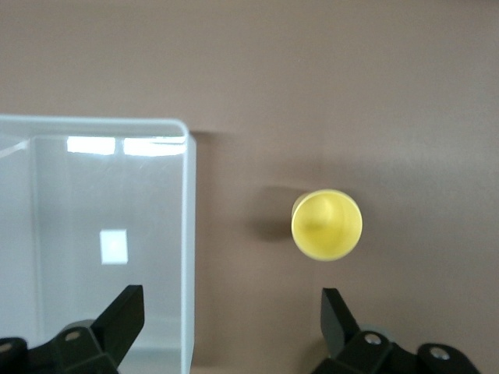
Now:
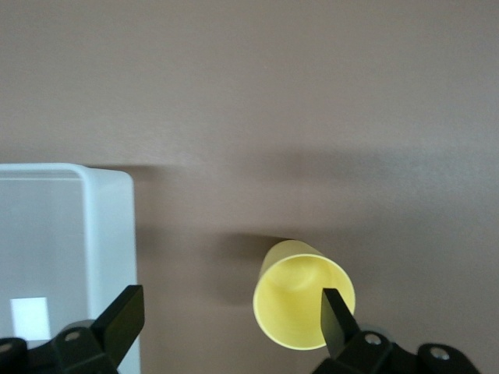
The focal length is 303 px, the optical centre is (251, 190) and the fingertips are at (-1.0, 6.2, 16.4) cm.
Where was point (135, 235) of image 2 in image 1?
[195, 187]
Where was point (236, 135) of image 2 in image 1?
[275, 113]
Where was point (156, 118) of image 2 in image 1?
[215, 95]
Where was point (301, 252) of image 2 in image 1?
[323, 190]
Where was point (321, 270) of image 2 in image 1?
[337, 208]
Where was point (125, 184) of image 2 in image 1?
[193, 144]
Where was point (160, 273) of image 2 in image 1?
[212, 218]
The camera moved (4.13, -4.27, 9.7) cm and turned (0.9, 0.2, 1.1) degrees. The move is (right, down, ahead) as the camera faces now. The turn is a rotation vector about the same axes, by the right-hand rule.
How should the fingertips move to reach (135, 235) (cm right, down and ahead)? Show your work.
Match in image 1: (195, 187)
Lens distortion: small
With the camera's turn undone = (195, 187) rotated by (-0.9, -0.2, -1.1) degrees = (194, 193)
Disparity in x = 194 − 135 = 59 px
Pixels from centre = 194 − 251 = -57 px
Depth = (focal length × move right − pixels from centre × move ahead) ÷ disparity = (303 × 4.13 − (-57) × 9.7) ÷ 59 = (1251.39 − (-552.9)) ÷ 59 = 1804.29 ÷ 59 = 30.6 cm
Right of the camera = (x − centre x) × depth ÷ focal length = (135 − 251) × 30.6 ÷ 303 = -11.7 cm
Down from the camera = (y − centre y) × depth ÷ focal length = (235 − 190) × 30.6 ÷ 303 = 4.5 cm
Offset = (right, down, depth) − fingertips = (-11.7, 4.5, 30.6) − (-1.0, 6.2, 16.4) = (-10.7, -1.7, 14.2) cm
Between the fingers? no
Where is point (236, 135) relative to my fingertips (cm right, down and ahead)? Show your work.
Match in image 1: (275, 113)
Lens distortion: small
With the camera's turn undone = (275, 113) rotated by (-0.9, -0.2, -1.1) degrees = (272, 118)
Disparity in x = 272 − 236 = 36 px
Pixels from centre = 272 − 251 = 21 px
Depth = (focal length × move right − pixels from centre × move ahead) ÷ disparity = (303 × 4.13 − 21 × 9.7) ÷ 36 = (1251.39 − 203.7) ÷ 36 = 1047.69 ÷ 36 = 29.1 cm
Right of the camera = (x − centre x) × depth ÷ focal length = (236 − 251) × 29.1 ÷ 303 = -1.4 cm
Down from the camera = (y − centre y) × depth ÷ focal length = (135 − 190) × 29.1 ÷ 303 = -5.3 cm
Offset = (right, down, depth) − fingertips = (-1.4, -5.3, 29.1) − (-1.0, 6.2, 16.4) = (-0.4, -11.5, 12.7) cm
Between the fingers? no
